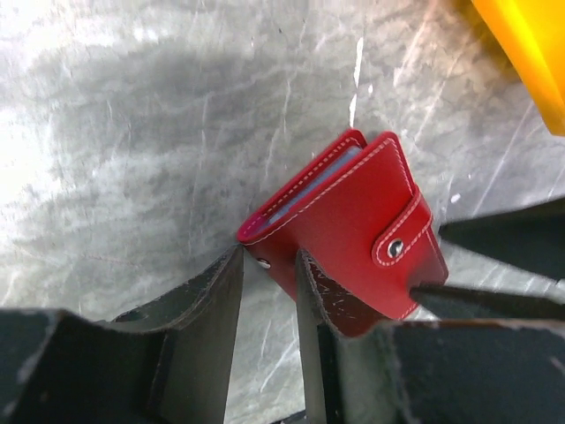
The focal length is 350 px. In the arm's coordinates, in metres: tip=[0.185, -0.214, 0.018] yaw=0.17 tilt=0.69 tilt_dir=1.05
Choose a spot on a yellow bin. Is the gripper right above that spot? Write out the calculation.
Yellow bin: at (528, 26)
Where the gripper would land: (267, 255)
Error right in the image ≈ 0.096 m
Error up in the image ≈ 0.091 m
Image right, in the arm's axes = (cos(yaw), sin(yaw)) = (cos(0.17), sin(0.17)) = (0.986, 0.169)
Image up, in the arm's axes = (-sin(yaw), cos(yaw)) = (-0.169, 0.986)
Move = error right × image right + error up × image up = 0.096 × (0.986, 0.169) + 0.091 × (-0.169, 0.986) = (0.079, 0.106) m
New position = tip + move = (0.185, -0.214) + (0.079, 0.106) = (0.264, -0.108) m
Distance to move = √(0.079² + 0.106²) = 0.132 m
Lined up (within 0.02 m)? 0.132 ≥ 0.02, so no
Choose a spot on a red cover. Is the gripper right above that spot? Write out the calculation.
Red cover: at (364, 223)
Where the gripper would land: (267, 255)
Error right in the image ≈ 0.043 m
Error up in the image ≈ 0.011 m
Image right, in the arm's axes = (cos(yaw), sin(yaw)) = (cos(0.17), sin(0.17)) = (0.986, 0.169)
Image up, in the arm's axes = (-sin(yaw), cos(yaw)) = (-0.169, 0.986)
Move = error right × image right + error up × image up = 0.043 × (0.986, 0.169) + 0.011 × (-0.169, 0.986) = (0.041, 0.018) m
New position = tip + move = (0.185, -0.214) + (0.041, 0.018) = (0.226, -0.196) m
Distance to move = √(0.041² + 0.018²) = 0.045 m
Lined up (within 0.02 m)? 0.045 ≥ 0.02, so no
